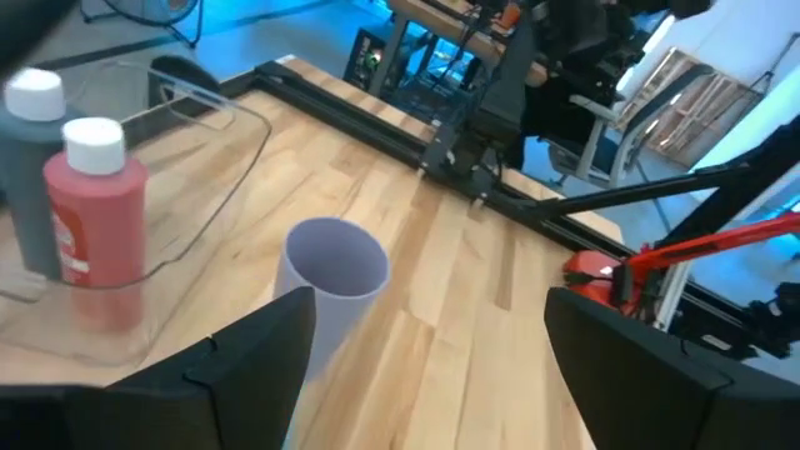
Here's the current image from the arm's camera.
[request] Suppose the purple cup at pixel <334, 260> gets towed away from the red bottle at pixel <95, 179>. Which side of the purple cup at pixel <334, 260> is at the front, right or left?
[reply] right
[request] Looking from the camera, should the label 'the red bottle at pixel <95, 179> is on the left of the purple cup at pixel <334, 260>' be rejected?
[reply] no
